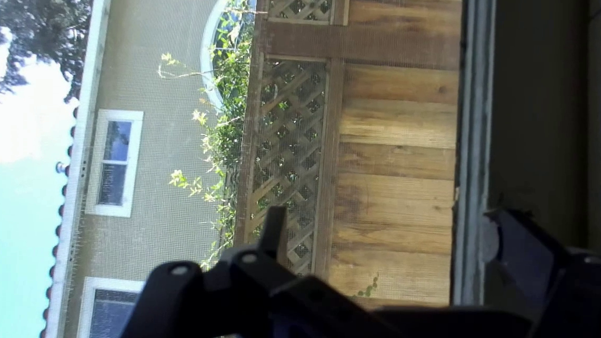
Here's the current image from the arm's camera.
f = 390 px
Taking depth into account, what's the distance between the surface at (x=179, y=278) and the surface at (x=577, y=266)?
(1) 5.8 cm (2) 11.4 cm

(2)

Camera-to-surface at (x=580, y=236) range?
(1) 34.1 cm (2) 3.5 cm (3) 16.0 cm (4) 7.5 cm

(3)

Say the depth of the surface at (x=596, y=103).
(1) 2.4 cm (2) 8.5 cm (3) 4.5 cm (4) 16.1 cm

(4)

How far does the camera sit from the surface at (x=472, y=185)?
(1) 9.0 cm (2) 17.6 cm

(2)

